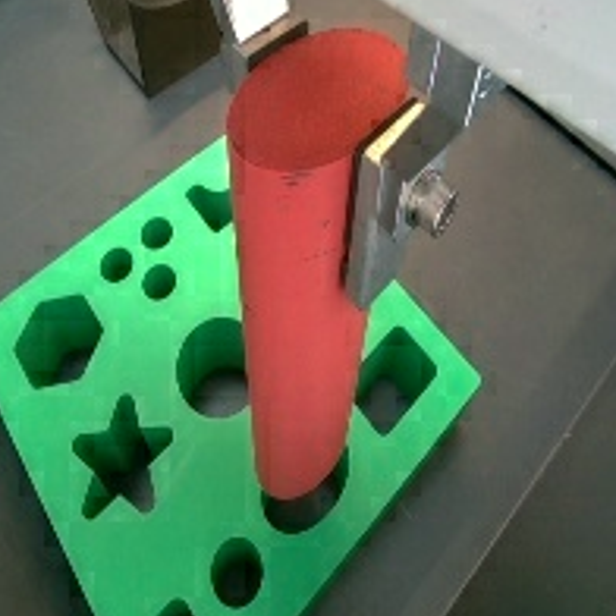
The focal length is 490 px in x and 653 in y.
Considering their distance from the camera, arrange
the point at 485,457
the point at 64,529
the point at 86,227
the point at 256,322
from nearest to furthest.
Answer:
the point at 256,322 → the point at 64,529 → the point at 485,457 → the point at 86,227

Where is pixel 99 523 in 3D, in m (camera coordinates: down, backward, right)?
(0.086, -0.253, -0.111)

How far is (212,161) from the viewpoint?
1.205 ft

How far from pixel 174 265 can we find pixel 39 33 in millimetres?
322

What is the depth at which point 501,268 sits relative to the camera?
15.99 inches

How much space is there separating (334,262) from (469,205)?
0.328m

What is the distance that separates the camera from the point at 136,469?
314 mm

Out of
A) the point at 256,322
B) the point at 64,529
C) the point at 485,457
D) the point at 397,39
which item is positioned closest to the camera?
the point at 256,322

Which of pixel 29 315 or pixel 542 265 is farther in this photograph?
pixel 542 265

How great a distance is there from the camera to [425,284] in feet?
1.295

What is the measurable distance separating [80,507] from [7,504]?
0.202ft

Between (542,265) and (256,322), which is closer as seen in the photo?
(256,322)

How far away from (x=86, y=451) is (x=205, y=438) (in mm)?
72

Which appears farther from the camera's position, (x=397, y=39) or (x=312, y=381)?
(x=397, y=39)

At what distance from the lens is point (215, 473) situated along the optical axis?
26.9 cm

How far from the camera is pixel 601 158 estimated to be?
18.16 inches

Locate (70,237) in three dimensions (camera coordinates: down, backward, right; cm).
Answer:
(-4.3, -39.2, -19.3)

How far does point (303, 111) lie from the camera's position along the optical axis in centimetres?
12.0

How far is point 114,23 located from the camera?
0.492 metres

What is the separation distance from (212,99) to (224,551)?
0.329m

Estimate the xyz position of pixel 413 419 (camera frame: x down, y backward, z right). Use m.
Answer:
(0.049, -0.291, 0.062)

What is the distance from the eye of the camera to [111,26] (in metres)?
0.490

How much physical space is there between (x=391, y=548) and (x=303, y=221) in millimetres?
229
